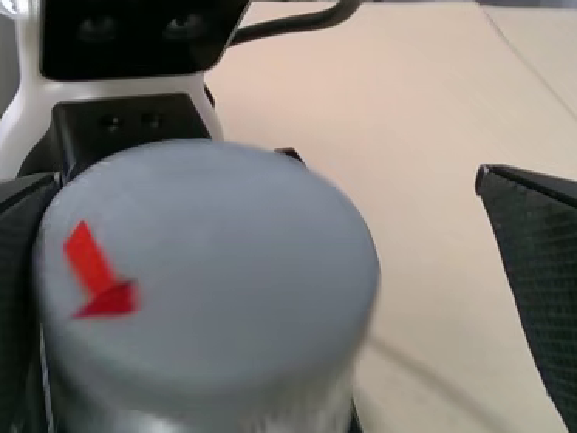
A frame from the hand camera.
Query: Does a 10 centimetres opening suffice to grasp the round grey screw lid across its width?
A) No B) Yes
Result: B) Yes
Query: What distance is the round grey screw lid from the camera at?
A) 7.8 centimetres B) 11.8 centimetres
Result: A) 7.8 centimetres
